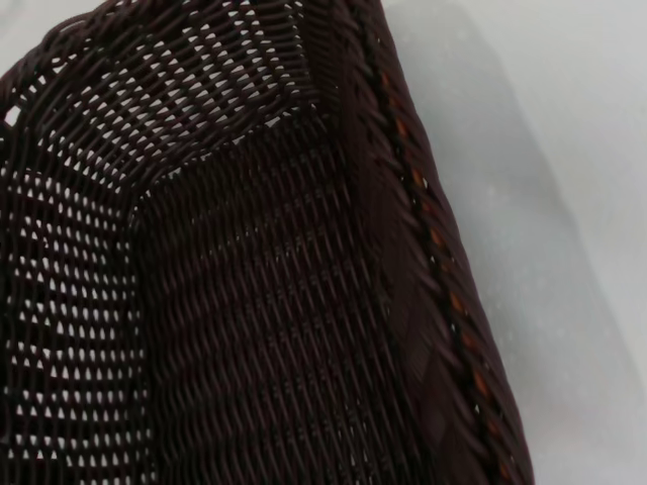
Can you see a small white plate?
no
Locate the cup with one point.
I can't spot any cup.
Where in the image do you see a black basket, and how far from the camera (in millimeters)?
[253, 303], 336 millimetres
